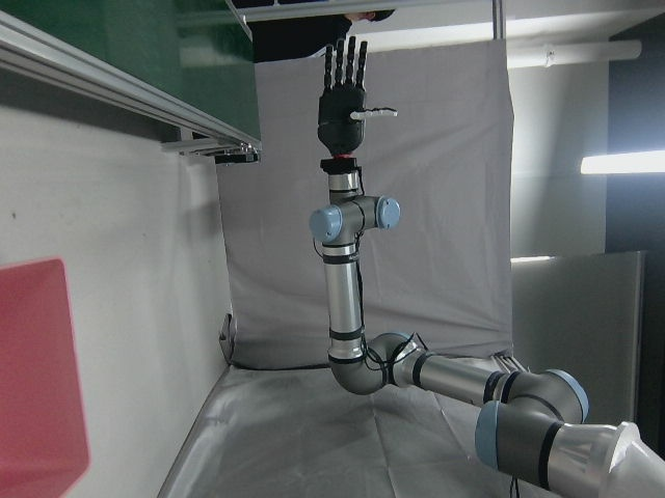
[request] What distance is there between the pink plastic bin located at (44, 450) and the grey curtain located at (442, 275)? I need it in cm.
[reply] 124.4
